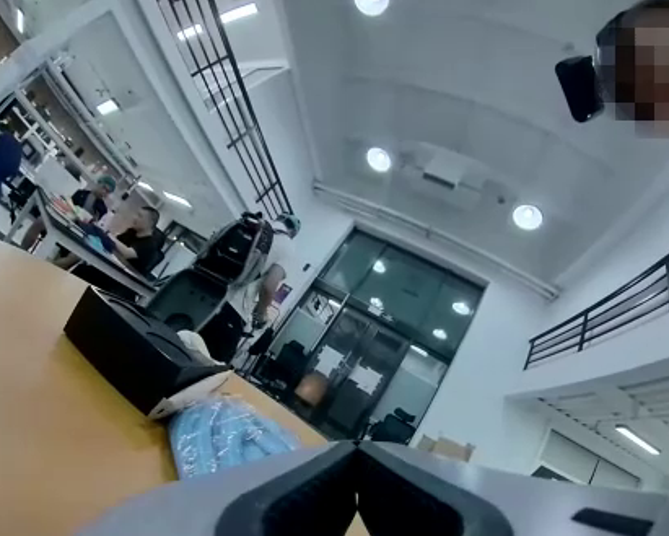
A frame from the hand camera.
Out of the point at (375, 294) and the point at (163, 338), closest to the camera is the point at (163, 338).
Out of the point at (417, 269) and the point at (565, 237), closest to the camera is the point at (565, 237).
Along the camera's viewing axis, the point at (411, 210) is 5.06 meters out.
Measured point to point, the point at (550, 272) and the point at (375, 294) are 3.57 meters apart.
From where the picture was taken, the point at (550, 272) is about 3.80 meters away.
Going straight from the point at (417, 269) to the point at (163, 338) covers 5.14 meters.
